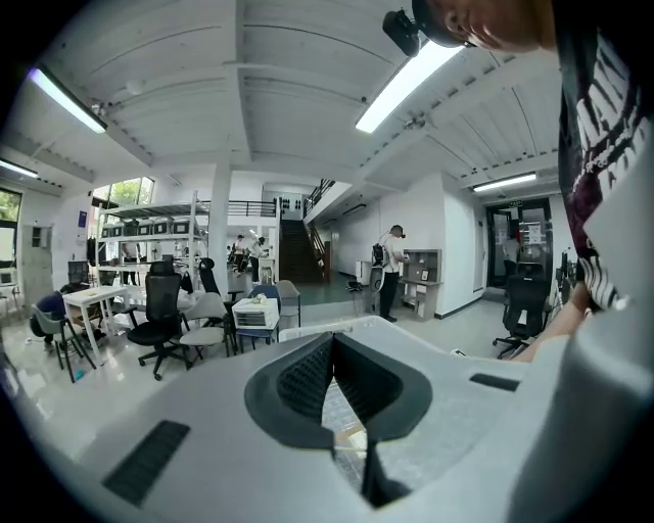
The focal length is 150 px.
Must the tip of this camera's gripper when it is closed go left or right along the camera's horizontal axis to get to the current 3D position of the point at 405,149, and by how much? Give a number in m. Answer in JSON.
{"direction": "right", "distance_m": 1.178}

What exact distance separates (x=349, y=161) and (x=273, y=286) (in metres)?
2.441

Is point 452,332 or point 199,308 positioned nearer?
point 199,308

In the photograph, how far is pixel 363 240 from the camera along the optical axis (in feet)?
15.617

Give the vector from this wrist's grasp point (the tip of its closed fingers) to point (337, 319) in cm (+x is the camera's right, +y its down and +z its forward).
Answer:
(14.5, 102.6, 257.8)

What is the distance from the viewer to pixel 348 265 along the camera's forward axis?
5.544m

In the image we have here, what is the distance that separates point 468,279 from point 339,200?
3677mm

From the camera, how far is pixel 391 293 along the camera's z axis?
8.611 feet

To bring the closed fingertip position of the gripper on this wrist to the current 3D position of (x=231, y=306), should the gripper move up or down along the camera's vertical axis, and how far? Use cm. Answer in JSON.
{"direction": "down", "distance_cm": 50.5}

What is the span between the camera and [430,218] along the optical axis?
2654mm

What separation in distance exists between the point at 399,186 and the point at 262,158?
278.2 cm

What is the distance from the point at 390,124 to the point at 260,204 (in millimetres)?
5892

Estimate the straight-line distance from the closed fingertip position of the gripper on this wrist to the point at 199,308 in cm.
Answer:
195.0

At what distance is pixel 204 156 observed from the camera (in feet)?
5.965

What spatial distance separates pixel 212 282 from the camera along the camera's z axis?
1.779m

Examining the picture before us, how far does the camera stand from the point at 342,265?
5944 millimetres

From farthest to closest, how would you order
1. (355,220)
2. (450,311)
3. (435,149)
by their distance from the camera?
(355,220) > (450,311) > (435,149)

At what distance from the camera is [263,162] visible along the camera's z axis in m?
2.184

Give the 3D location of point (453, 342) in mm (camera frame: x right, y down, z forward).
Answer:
(1763, 1183, 1691)

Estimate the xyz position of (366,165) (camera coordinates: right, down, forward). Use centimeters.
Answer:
(67.4, -171.5, 252.1)

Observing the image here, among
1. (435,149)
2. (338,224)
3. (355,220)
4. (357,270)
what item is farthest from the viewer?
(338,224)

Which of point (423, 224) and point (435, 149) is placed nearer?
point (435, 149)

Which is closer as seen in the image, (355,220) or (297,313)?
(297,313)

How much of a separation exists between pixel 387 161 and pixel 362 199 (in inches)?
76.46

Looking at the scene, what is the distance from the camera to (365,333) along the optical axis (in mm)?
636

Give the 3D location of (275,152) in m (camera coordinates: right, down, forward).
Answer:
(-0.892, -1.779, 2.180)

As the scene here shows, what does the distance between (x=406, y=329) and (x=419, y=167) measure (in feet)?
9.500
